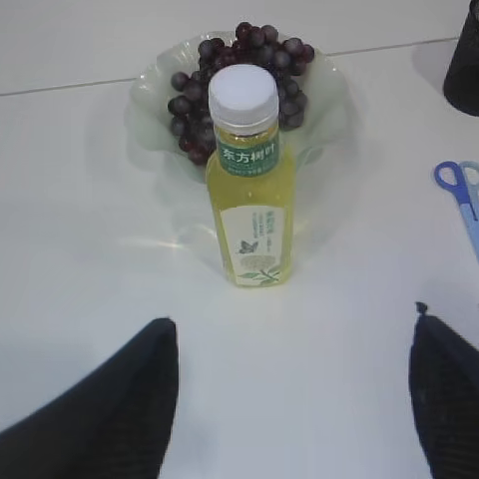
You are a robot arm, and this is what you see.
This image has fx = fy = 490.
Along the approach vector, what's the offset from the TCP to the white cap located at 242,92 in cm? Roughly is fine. ~19 centimeters
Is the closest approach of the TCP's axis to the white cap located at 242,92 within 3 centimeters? nope
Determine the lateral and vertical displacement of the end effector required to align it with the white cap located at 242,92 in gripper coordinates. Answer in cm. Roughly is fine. left by 3 centimeters; up by 4 centimeters
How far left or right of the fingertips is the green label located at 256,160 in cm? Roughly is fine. left by 2 centimeters
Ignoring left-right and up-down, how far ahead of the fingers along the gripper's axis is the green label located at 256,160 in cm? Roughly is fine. ~20 centimeters
